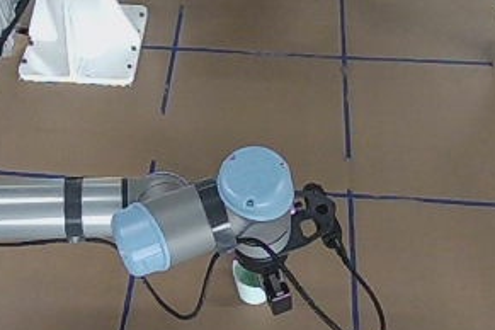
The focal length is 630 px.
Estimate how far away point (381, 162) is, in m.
1.290
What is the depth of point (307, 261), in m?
1.151
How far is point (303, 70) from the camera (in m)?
1.444
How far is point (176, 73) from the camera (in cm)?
143.0
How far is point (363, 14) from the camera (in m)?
1.560
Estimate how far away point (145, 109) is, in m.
1.370
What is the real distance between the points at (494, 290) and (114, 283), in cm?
67.8
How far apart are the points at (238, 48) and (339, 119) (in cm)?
31.2
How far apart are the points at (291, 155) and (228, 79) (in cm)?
25.7
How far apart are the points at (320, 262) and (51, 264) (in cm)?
49.2
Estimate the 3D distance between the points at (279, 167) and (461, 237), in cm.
67.7
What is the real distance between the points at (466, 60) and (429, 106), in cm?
18.0
